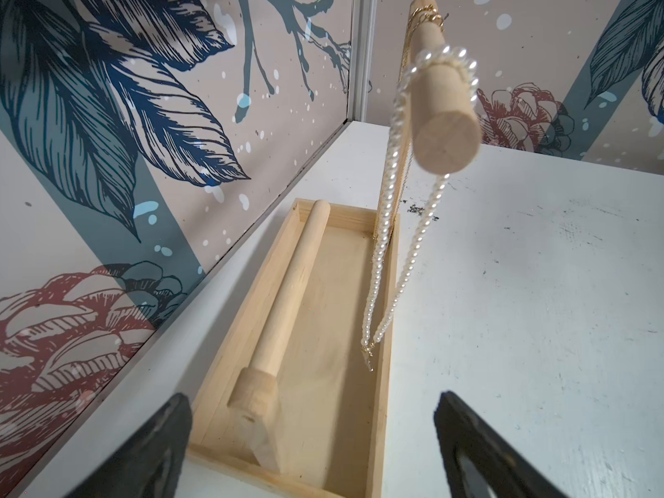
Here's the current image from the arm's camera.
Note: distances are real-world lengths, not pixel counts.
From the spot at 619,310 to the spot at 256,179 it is 489 mm.
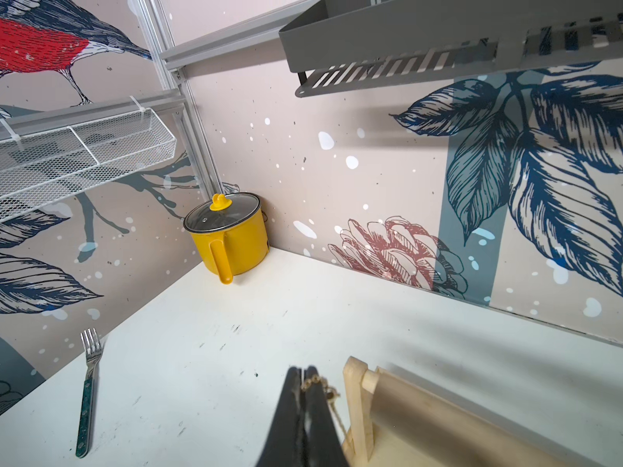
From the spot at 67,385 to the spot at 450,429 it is 557 mm.
